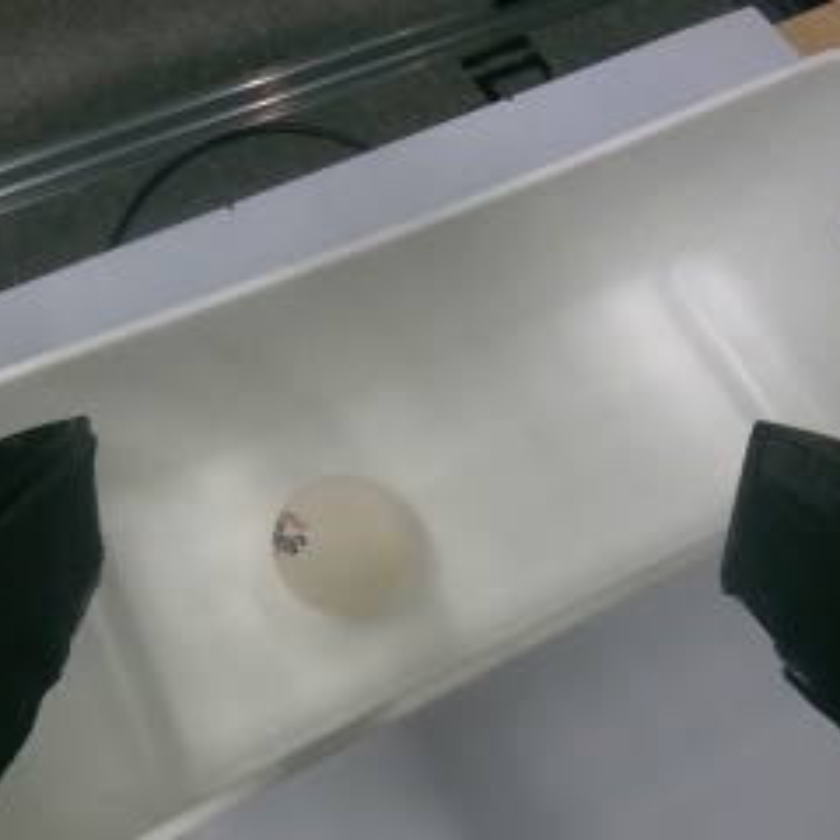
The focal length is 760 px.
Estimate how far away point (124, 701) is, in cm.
22.4
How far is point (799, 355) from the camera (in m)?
0.258
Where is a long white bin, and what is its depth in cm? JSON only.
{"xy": [575, 351], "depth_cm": 26.9}
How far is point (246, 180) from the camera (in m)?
1.118
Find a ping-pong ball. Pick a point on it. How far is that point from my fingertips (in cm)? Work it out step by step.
Where the fingertips would meet: at (395, 463), depth ≈ 11.2 cm
Ping-pong ball: at (348, 540), depth ≈ 24.4 cm
Forward = object depth - fingertip depth = 24.4 - 11.2 = 13.2 cm
Right of the fingertips ≈ -0.4 cm
Down from the fingertips ≈ 3.2 cm
Distance = sqrt(forward^2 + right^2 + down^2) = sqrt(13.2^2 + (-0.4)^2 + 3.2^2) = 13.6 cm
